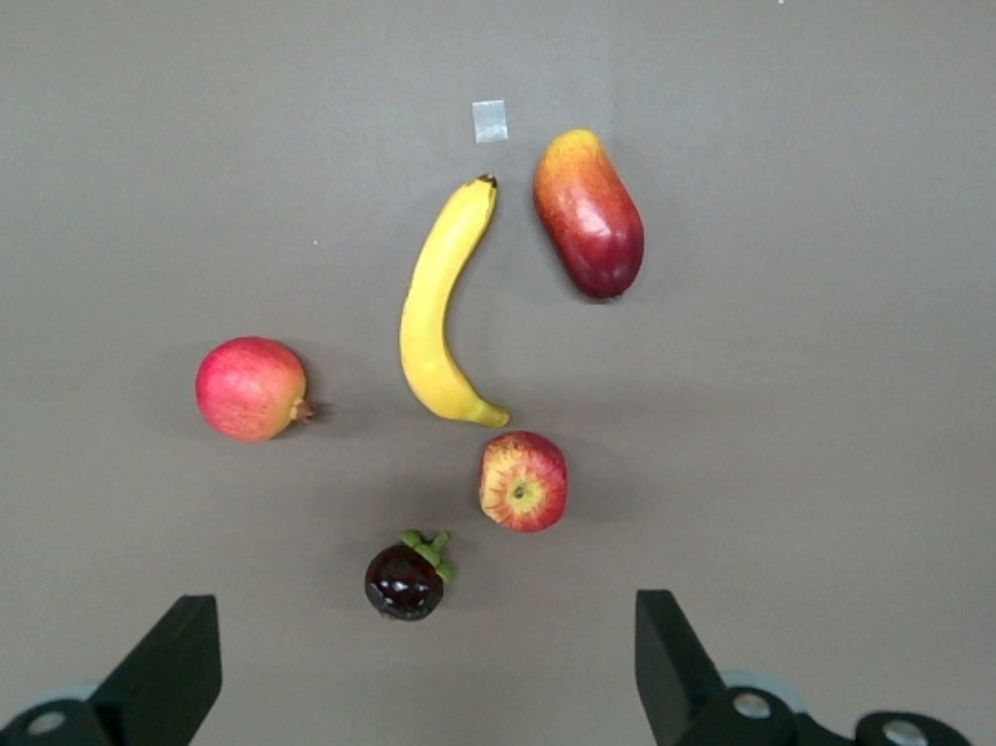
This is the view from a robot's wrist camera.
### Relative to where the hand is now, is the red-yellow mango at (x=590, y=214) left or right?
Right.

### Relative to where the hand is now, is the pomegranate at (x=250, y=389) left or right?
Left.

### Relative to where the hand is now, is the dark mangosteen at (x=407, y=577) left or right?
Left.

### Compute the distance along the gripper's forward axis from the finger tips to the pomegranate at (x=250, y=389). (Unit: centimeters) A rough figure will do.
33 cm.

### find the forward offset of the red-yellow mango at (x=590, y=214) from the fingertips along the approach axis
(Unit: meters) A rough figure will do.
0.33 m.

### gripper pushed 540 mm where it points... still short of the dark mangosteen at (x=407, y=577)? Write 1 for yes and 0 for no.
0

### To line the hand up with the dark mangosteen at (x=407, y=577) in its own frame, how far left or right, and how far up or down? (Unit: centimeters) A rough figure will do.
Left 4 cm; down 15 cm.

